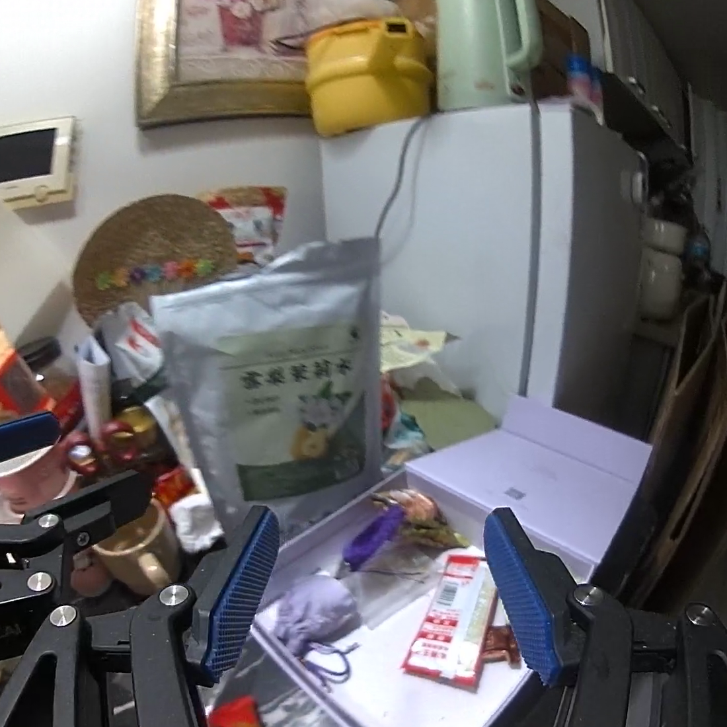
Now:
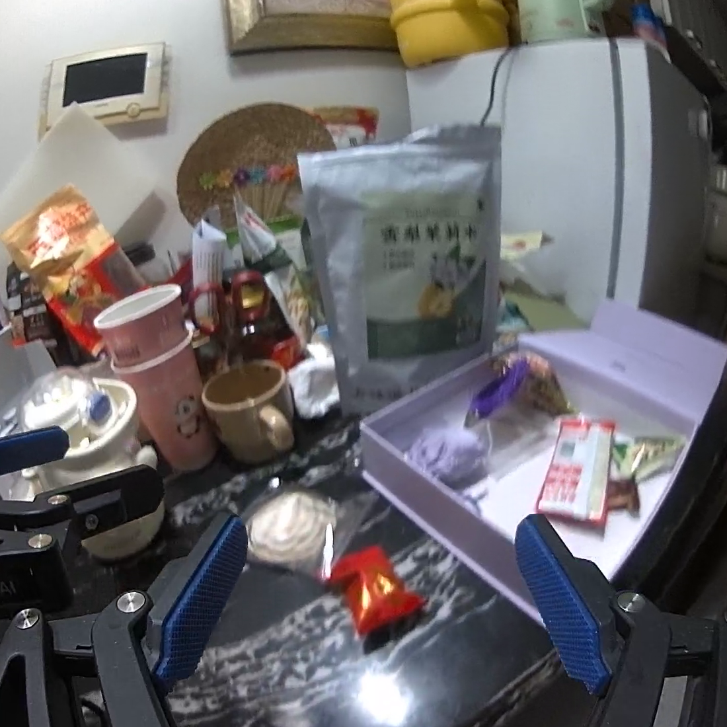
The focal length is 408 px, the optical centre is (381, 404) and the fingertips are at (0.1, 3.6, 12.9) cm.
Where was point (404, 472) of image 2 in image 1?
[266, 636]
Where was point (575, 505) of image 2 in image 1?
[446, 662]
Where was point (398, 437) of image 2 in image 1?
[271, 586]
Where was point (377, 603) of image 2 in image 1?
out of view
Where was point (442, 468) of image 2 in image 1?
[308, 627]
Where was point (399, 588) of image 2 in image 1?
out of view
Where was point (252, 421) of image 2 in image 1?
[135, 565]
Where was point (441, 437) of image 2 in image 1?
[307, 594]
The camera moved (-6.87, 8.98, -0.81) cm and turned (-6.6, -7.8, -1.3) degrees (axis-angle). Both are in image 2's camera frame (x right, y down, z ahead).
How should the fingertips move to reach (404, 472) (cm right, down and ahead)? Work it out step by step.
In image 1: (266, 636)
Lens distortion: too large to triangulate
Depth by eye ≈ 29.8 cm
Right of the camera = (x − centre x) × depth / focal length = (404 − 381) × 29.8 / 408 = 1.7 cm
Down from the camera = (y − centre y) × depth / focal length = (472 − 404) × 29.8 / 408 = 5.0 cm
From the fingertips = (right, down, depth) − fingertips = (1.7, 5.0, 29.8) − (0.1, 3.6, 12.9) = (1.6, 1.4, 16.9) cm
Between the fingers? no
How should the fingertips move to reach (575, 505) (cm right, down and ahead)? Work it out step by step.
In image 1: (446, 662)
Lens distortion: too large to triangulate
Depth by eye ≈ 28.4 cm
Right of the camera ≈ 15.0 cm
Down from the camera ≈ 7.8 cm
From the fingertips = (right, down, depth) − fingertips = (15.0, 7.8, 28.4) − (0.1, 3.6, 12.9) = (14.9, 4.2, 15.5) cm
Between the fingers? no
